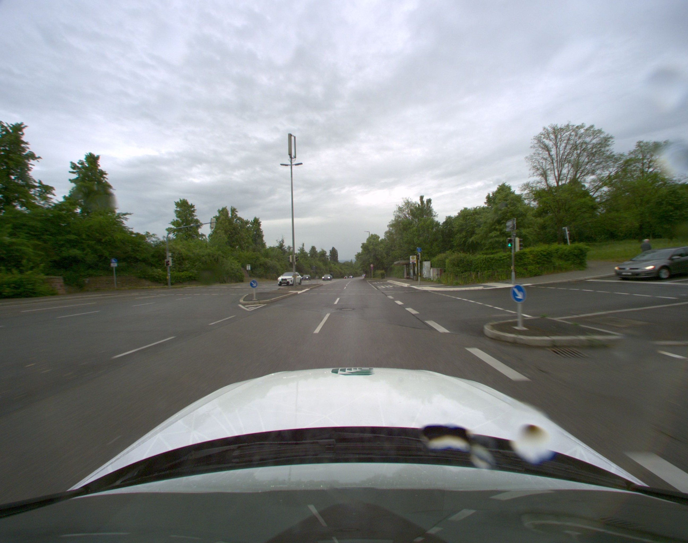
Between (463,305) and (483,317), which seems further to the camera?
(463,305)

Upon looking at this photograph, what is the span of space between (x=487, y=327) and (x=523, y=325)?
79 cm

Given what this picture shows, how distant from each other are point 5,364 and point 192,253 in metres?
32.6

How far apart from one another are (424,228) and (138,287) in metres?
31.8

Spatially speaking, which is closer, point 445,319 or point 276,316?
point 445,319

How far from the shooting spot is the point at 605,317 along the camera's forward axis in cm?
686

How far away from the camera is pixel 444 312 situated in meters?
9.26

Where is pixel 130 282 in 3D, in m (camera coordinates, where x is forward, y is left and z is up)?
(25.61, 21.75, -1.19)

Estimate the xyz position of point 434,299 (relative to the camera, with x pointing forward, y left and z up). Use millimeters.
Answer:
(13169, -4358, -1474)

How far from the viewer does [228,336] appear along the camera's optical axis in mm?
6323

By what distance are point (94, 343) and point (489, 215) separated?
80.7ft

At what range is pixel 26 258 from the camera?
666 inches

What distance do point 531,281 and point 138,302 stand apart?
23372 millimetres

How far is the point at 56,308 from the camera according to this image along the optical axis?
11992 millimetres

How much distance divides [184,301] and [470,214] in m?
29.1

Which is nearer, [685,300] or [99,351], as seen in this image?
[99,351]

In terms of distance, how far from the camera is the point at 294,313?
382 inches

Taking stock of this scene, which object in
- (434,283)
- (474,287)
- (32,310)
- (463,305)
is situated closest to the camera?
(463,305)

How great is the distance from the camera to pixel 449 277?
22059 mm

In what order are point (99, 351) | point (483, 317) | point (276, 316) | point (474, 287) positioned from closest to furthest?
point (99, 351) < point (483, 317) < point (276, 316) < point (474, 287)

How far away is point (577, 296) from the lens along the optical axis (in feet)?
33.9

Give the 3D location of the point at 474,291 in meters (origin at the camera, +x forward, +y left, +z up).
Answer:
(15.32, -7.46, -1.26)

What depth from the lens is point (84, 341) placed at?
5.90 meters
